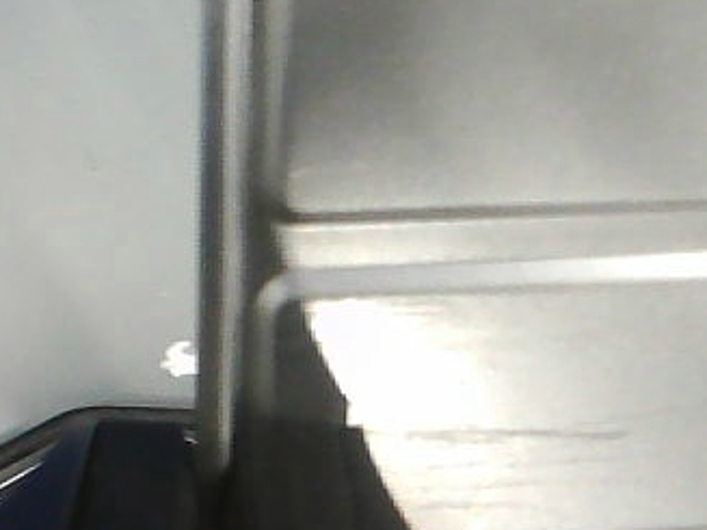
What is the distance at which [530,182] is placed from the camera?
144 millimetres

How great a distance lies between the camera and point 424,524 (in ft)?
0.521

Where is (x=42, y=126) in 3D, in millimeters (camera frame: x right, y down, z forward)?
(-283, -128, 950)

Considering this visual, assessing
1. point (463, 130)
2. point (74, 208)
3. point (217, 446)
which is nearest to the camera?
point (217, 446)

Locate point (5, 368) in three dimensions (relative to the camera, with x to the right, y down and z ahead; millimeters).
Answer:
(-332, 100, 990)

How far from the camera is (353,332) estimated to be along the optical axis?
0.140 m

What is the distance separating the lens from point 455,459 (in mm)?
157

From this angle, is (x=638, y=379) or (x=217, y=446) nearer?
(x=217, y=446)

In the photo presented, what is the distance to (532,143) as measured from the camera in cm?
14.1

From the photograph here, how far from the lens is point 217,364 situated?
11.8 centimetres

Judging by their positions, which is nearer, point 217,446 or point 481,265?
point 217,446

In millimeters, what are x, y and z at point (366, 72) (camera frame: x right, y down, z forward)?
(1, -23, 128)

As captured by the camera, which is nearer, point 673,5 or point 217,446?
point 217,446

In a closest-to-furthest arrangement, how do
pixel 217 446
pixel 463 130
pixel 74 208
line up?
pixel 217 446, pixel 463 130, pixel 74 208

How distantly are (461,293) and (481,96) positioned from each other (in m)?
0.027

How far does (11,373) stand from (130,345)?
118 millimetres

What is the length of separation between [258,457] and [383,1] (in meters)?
0.055

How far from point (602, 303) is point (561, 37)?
4.0 centimetres

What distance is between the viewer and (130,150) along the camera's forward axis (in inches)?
38.88

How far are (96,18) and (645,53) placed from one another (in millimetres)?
875

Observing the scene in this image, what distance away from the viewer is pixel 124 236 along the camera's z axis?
995 mm

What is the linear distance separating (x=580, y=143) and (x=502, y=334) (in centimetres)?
2.8

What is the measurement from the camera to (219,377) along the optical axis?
0.116 metres
